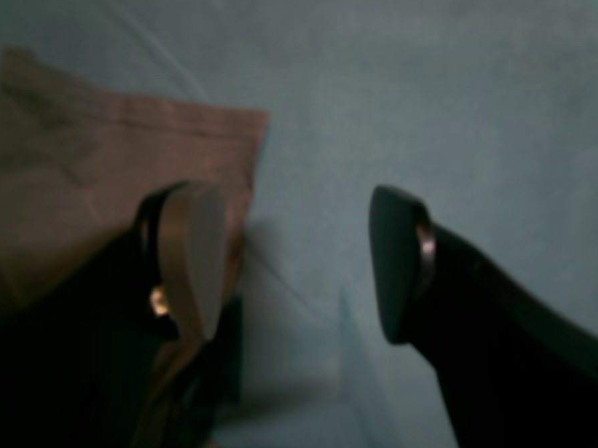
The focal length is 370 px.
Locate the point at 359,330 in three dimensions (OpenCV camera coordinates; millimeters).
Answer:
(28, 50, 171)

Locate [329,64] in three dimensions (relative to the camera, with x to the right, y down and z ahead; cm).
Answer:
(1.4, -7.5, 17.4)

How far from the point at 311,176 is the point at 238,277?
0.199 feet

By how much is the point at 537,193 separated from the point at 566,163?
0.057 feet

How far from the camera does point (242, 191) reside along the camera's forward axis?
7.06 inches

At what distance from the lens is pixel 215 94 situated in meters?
0.181

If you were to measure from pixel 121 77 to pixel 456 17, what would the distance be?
16.4 cm

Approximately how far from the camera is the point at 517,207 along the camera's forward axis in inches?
6.39

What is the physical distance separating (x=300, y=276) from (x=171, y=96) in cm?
11.0

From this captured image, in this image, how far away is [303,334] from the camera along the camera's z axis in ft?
0.572

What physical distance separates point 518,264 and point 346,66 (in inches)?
4.66

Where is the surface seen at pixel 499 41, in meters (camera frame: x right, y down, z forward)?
(0.089, -0.081, 0.165)

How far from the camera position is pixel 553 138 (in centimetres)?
16.1

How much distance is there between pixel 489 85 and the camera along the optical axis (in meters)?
0.165

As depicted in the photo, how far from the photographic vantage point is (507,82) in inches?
6.46

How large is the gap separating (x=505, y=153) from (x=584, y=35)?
0.197 ft

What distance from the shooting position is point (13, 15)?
197 mm

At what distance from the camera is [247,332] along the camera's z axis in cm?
17.8
